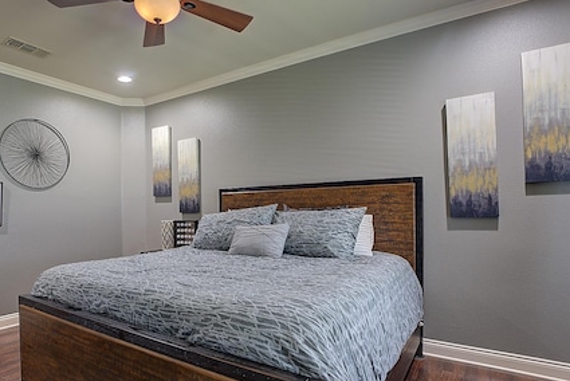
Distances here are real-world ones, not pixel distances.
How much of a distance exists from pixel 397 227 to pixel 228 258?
142 cm

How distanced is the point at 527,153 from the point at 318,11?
5.88ft

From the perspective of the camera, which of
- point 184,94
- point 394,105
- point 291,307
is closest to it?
point 291,307

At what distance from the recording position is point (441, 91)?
307 centimetres

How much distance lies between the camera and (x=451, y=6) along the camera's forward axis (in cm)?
301

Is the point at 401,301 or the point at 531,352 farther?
the point at 531,352

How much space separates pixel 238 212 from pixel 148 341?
1.87 meters

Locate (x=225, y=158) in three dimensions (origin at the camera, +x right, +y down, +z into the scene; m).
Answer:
(-0.69, -0.35, 4.04)

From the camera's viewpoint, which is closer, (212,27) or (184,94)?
(212,27)

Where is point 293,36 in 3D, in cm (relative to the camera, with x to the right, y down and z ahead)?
(4, -133, 327)

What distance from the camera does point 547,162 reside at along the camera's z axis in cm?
269

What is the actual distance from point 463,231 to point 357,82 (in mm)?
1513

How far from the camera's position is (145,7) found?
200 centimetres

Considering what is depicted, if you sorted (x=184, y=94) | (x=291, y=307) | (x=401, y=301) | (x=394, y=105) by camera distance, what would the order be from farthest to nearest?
(x=184, y=94) > (x=394, y=105) > (x=401, y=301) > (x=291, y=307)

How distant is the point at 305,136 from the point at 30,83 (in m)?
2.98

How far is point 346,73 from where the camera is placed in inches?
135

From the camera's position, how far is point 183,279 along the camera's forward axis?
177 centimetres

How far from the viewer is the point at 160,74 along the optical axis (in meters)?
3.86

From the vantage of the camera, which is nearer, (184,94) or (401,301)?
(401,301)

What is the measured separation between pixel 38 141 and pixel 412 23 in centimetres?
379

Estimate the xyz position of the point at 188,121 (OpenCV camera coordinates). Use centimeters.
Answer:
(-121, -84, 434)

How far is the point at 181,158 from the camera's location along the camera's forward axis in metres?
4.29

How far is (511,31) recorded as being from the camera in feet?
9.51
